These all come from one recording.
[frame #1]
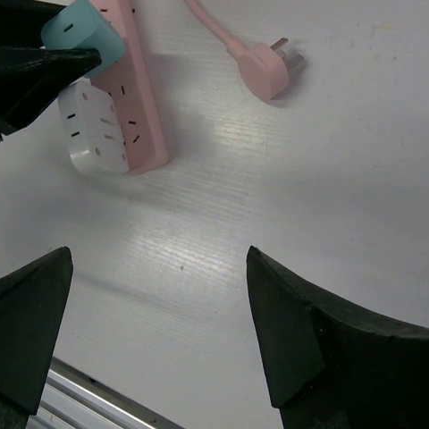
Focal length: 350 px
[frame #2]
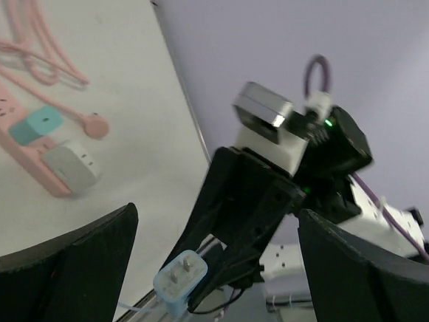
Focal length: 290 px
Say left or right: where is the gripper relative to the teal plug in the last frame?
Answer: right
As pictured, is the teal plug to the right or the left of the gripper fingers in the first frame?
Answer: left
